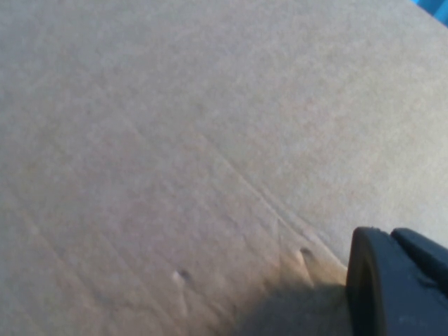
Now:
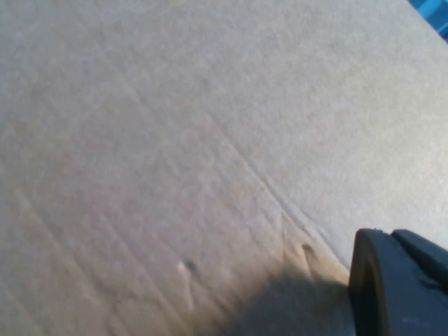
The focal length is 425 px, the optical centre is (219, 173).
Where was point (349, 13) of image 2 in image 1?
[348, 23]
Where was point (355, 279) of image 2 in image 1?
on the gripper
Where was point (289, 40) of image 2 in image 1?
[284, 58]
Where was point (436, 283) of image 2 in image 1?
on the gripper
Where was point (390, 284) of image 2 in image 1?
on the gripper
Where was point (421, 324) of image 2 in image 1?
on the gripper
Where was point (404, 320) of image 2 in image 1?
on the gripper
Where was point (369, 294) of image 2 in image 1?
on the gripper
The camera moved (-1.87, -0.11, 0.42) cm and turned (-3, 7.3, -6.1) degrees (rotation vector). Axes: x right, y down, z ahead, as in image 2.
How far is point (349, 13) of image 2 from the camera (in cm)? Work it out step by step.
In image 1: (348, 23)
Lens distortion: small
Corrected for the turn = (348, 23) rotated by (3, -7.3, 6.1) degrees = (309, 14)
Shift in x = 309 - 349 = -40 px
Pixels from centre = 309 - 219 = 90 px
Depth = (focal length * move right - pixels from centre * move ahead) / shift = (425 * (-1.87) - 90 * 0.42) / (-40) = (-794.75 - 37.8) / (-40) = -832.55 / (-40) = 20.8 cm
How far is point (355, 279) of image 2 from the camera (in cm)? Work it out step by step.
In image 1: it moves with the camera, so can't triangulate
Depth by eye: about 11.4 cm
